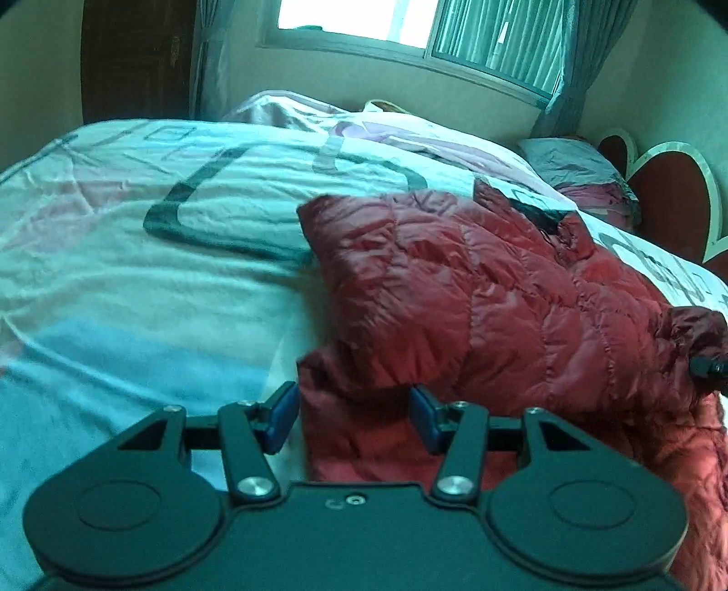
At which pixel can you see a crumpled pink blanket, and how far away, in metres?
(387,132), 0.579 metres

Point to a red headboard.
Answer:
[669, 204]

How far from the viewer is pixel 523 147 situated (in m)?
1.415

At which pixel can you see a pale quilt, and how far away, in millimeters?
[159,254], 217 millimeters

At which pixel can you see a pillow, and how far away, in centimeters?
(573, 164), 118.5 centimeters

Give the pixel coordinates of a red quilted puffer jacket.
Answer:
[478, 296]

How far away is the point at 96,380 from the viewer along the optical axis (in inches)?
5.53

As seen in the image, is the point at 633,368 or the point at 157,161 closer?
the point at 633,368

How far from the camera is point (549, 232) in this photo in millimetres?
356

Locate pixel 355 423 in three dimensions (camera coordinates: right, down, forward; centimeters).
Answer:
(-0.3, 5.2, 14.7)

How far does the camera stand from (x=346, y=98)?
1.456 metres

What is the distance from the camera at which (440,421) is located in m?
0.102

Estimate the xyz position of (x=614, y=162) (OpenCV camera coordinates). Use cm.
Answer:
(136.9, -79.5, 133.6)

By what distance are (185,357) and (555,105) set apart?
1987mm

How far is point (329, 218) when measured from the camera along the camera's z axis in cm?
21.1

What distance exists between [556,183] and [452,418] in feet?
4.686

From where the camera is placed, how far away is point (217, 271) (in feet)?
0.712

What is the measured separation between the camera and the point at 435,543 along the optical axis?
0.151 ft

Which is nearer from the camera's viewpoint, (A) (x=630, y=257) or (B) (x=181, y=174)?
(B) (x=181, y=174)

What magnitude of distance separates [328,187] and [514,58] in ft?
5.894

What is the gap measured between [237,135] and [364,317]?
1.292 feet

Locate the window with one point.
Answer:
(364, 17)

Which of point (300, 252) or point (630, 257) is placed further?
point (630, 257)
